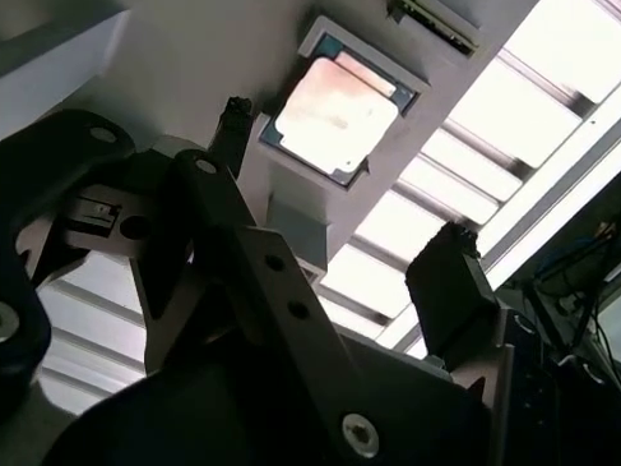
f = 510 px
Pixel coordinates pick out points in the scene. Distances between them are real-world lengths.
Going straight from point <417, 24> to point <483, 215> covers 11.9 cm.
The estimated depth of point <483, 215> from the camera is 27.1 cm.
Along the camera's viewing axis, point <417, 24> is 18.9 cm out.
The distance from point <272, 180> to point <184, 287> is 15.9 cm.
